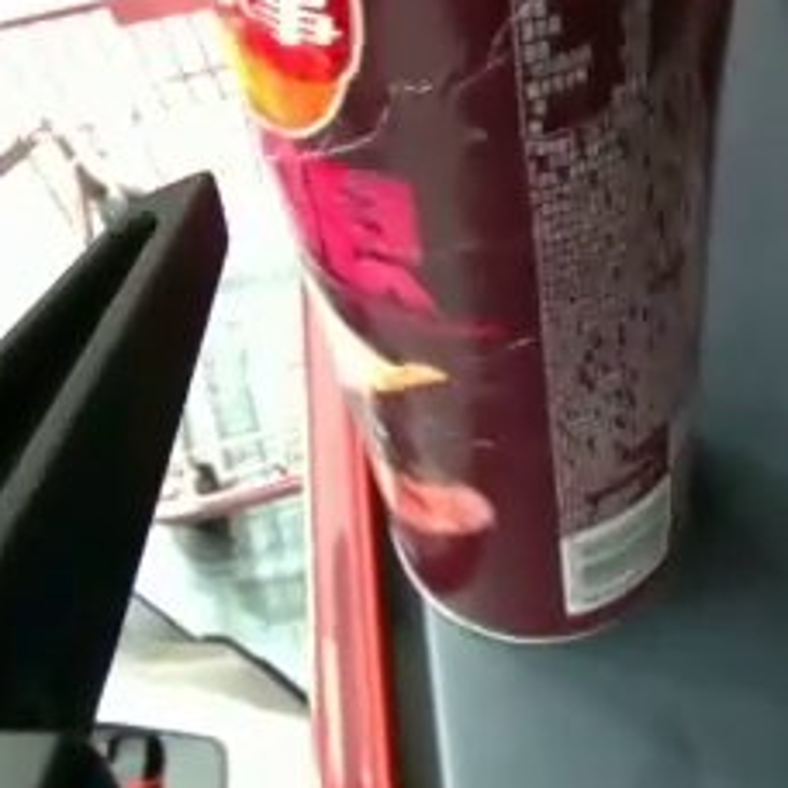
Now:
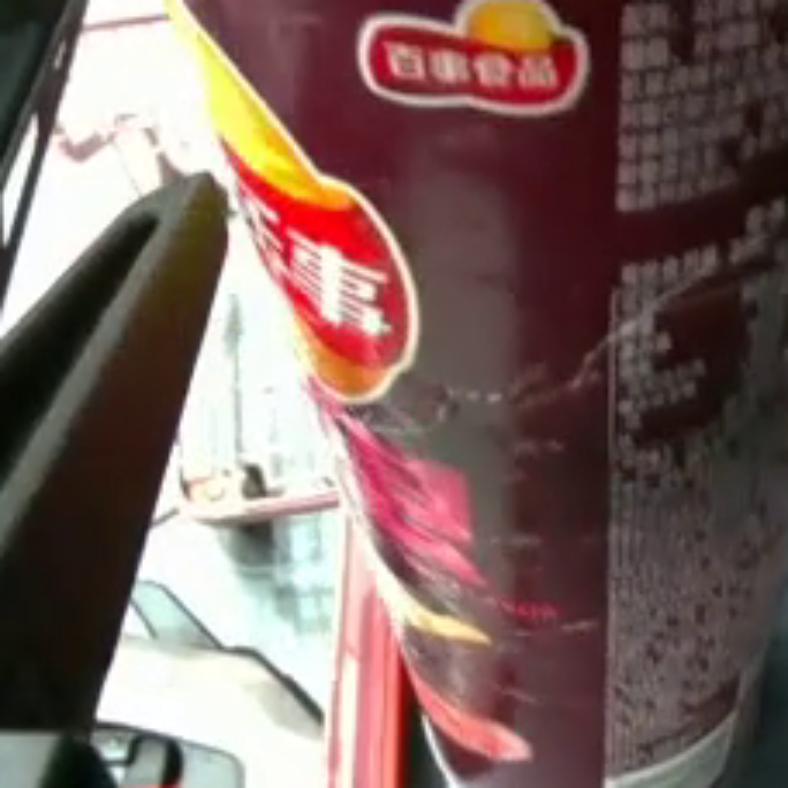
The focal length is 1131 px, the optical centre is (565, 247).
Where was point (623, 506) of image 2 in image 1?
[542, 200]
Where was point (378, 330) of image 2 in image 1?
[329, 38]
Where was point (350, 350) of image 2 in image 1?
[307, 70]
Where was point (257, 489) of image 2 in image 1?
[210, 485]
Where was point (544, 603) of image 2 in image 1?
[488, 318]
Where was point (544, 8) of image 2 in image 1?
out of view
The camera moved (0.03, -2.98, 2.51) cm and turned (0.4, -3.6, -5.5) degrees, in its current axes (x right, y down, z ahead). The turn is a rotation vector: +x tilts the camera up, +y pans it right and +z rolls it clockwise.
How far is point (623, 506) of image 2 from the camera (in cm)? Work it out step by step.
Match in image 1: (542, 200)
Lens distortion: small
With the camera's turn undone = (542, 200) rotated by (-0.4, 3.6, 5.5) degrees = (617, 209)
Parallax in y = 209 − 506 = -297 px
Pixels from centre = 209 − 247 = -38 px
Depth = (focal length × move down − pixels from centre × move ahead) / parallax = (1131 × (-2.98) − (-38) × 2.51) / (-297) = (-3370.38 − (-95.38)) / (-297) = -3275 / (-297) = 11.0 cm
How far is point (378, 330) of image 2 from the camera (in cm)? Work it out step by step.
Match in image 1: (329, 38)
Lens distortion: small
With the camera's turn undone = (329, 38) rotated by (-0.4, 3.6, 5.5) degrees = (423, 30)
Parallax in y = 30 − 330 = -300 px
Pixels from centre = 30 − 247 = -217 px
Depth = (focal length × move down − pixels from centre × move ahead) / parallax = (1131 × (-2.98) − (-217) × 2.51) / (-300) = (-3370.38 − (-544.67)) / (-300) = -2825.71 / (-300) = 9.4 cm
